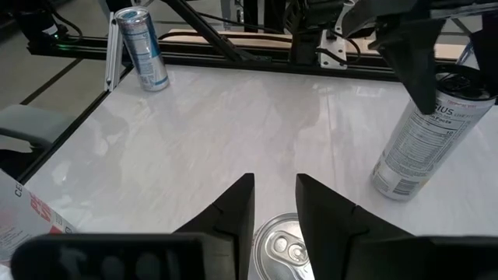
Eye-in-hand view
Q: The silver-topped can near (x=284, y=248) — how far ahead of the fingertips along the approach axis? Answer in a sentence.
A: The forward distance from the fingertips along the tool axis to the silver-topped can near (x=284, y=248) is 26 millimetres.
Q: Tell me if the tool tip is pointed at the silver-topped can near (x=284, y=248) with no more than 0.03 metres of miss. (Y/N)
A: N
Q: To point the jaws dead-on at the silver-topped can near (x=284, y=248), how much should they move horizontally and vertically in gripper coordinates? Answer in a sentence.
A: The alignment correction needed for the silver-topped can near (x=284, y=248) in the gripper frame is 9 millimetres right and 60 millimetres down.
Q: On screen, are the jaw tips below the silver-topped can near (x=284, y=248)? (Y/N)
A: N.
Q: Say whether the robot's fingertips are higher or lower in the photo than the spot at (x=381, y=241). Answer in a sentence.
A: In the photo, the robot's fingertips appear higher than the spot at (x=381, y=241).
